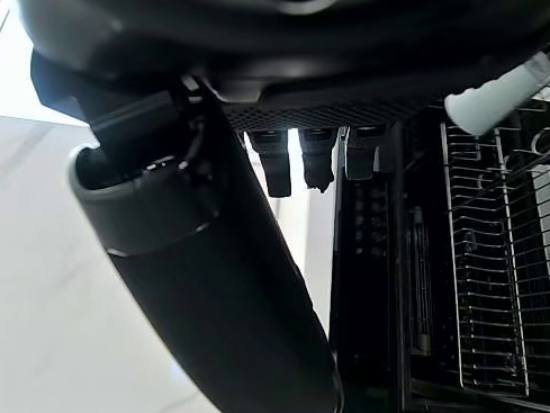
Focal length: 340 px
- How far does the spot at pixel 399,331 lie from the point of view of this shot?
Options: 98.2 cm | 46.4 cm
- 46.4 cm
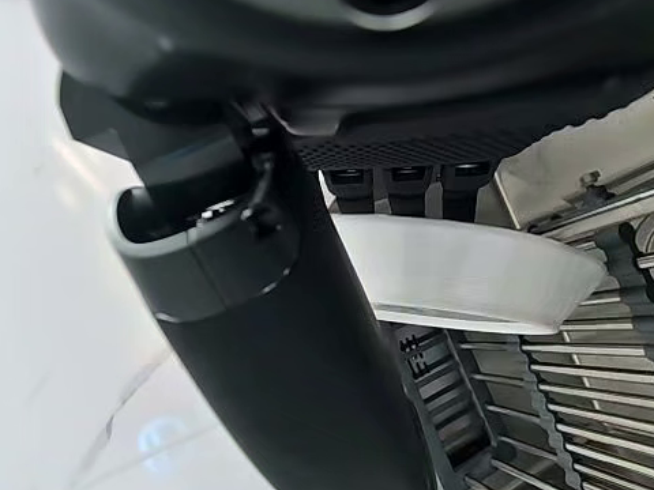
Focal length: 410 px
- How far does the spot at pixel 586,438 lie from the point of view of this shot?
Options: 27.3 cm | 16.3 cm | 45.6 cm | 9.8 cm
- 27.3 cm
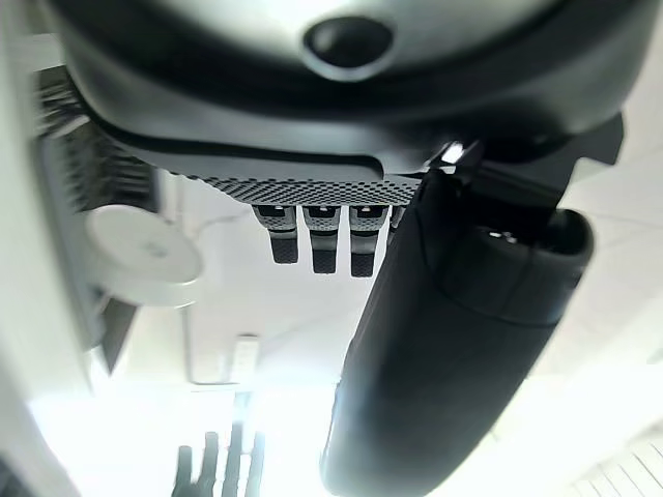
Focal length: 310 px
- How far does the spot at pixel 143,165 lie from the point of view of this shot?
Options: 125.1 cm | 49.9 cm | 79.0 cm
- 49.9 cm
